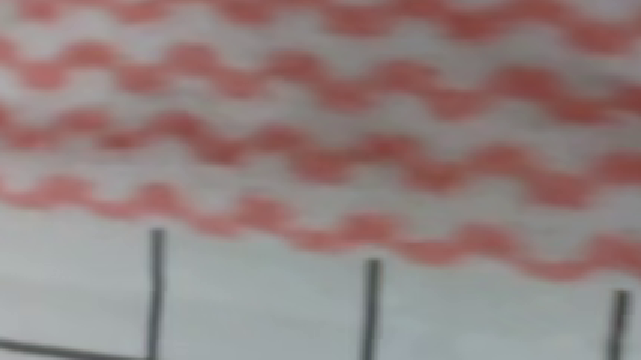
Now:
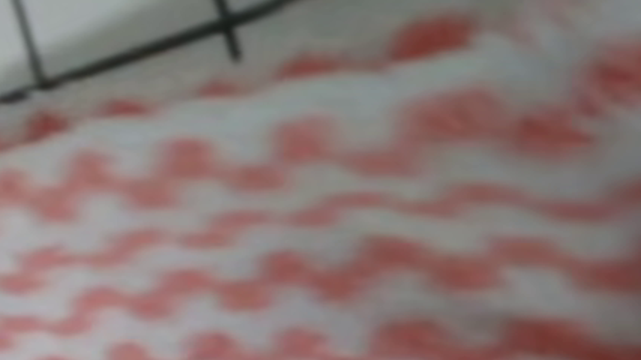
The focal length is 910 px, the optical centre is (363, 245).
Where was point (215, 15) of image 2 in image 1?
out of view
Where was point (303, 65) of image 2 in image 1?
out of view
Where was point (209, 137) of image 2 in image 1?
out of view
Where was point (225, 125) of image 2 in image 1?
out of view
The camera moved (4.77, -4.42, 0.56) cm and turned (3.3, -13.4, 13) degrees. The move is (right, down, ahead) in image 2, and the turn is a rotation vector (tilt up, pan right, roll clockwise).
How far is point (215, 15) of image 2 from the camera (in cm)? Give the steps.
Same point in image 1: out of view, so can't triangulate
Estimated depth ≈ 17.1 cm
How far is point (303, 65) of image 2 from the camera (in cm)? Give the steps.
Same point in image 1: out of view, so can't triangulate
Estimated depth ≈ 15.9 cm
